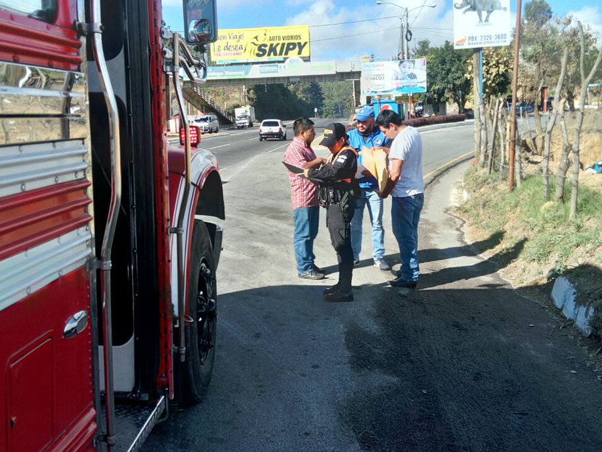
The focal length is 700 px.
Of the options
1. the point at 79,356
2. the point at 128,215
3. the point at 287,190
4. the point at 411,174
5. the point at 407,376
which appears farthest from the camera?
the point at 287,190

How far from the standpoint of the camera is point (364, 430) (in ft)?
13.4

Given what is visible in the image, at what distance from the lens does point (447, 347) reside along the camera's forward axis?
547 centimetres

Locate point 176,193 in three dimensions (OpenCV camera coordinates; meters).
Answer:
(-0.67, -0.18, 3.73)

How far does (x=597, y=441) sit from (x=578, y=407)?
0.45 m

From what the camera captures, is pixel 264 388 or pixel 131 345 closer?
pixel 131 345

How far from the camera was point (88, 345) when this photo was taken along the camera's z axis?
2637mm

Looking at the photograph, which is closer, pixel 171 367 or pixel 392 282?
pixel 171 367

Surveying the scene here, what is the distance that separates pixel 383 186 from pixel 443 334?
6.12 feet

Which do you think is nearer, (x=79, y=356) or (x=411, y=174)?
(x=79, y=356)

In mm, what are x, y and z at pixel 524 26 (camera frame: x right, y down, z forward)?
(10325, -9201, 32320)

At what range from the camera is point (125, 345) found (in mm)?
3407

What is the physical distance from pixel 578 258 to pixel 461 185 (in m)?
9.16

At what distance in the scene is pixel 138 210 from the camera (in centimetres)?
329

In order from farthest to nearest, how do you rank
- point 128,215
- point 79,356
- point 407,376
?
point 407,376 → point 128,215 → point 79,356

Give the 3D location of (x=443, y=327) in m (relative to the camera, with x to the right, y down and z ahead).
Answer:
(1.22, 0.87, 5.96)

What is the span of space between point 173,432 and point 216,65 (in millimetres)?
72499

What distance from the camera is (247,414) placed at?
169 inches

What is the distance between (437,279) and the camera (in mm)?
7683

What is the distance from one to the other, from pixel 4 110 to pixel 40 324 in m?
0.70

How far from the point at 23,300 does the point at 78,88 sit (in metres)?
0.79

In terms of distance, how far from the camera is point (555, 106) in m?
9.59

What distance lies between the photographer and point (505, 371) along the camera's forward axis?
4995 mm
